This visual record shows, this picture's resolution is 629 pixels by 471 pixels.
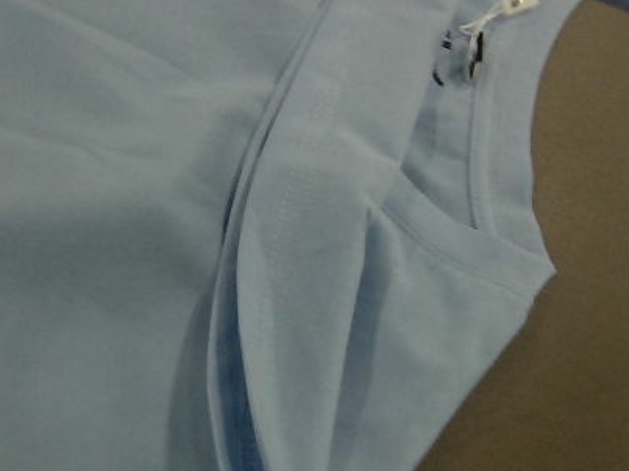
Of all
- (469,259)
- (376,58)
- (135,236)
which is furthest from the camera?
(376,58)

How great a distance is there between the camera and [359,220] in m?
0.245

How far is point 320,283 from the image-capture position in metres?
0.231

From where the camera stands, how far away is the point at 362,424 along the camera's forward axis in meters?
0.220

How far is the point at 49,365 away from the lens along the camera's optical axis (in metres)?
0.208

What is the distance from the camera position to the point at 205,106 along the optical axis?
0.859 feet

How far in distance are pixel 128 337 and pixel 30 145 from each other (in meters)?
0.077

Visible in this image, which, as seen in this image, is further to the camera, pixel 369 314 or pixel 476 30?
pixel 476 30

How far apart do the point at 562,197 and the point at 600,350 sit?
60 mm

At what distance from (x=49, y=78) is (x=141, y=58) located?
0.034 m

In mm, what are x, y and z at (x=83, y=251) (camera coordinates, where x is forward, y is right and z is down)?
(226, -74, 5)

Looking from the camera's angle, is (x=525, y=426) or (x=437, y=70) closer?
(x=525, y=426)

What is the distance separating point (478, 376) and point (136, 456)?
11.0cm

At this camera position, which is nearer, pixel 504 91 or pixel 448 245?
pixel 448 245

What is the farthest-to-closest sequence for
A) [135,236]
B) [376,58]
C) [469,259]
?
[376,58] > [469,259] > [135,236]

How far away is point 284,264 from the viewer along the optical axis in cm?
23.1

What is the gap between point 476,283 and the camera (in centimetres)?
25.1

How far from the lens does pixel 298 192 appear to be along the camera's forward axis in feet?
0.802

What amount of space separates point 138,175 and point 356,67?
9.8 cm

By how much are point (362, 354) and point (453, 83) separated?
0.122 m

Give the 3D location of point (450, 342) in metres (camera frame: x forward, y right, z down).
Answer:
(0.239, 0.044, 0.035)

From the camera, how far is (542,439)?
0.232 metres

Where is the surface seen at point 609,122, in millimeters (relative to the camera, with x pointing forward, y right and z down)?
(301, 119, -46)
